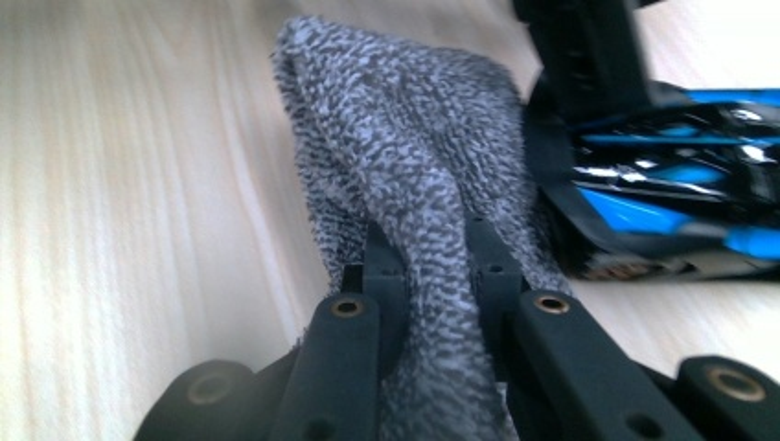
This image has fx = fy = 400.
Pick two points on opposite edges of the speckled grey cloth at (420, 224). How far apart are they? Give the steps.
Physical span ≈ 5.9 cm
Endpoints: (320, 251), (535, 194)
Span in pixels = √((535 - 320)² + (251 - 194)²) = 222 px
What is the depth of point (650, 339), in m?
0.13
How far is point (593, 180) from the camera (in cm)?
11.9
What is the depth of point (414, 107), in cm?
9.7
